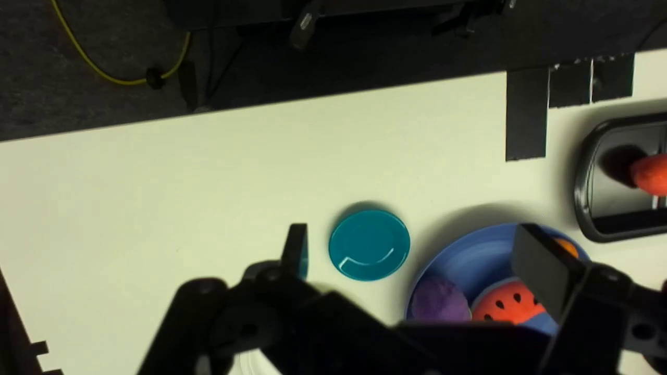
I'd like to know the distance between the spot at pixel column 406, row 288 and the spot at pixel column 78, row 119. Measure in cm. 113.6
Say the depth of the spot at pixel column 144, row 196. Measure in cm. 44.1
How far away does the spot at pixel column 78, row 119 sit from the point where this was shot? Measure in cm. 115.1
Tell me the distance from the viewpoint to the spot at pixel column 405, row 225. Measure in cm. 46.7
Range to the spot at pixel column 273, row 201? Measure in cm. 45.4
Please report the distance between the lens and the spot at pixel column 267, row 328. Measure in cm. 11.6
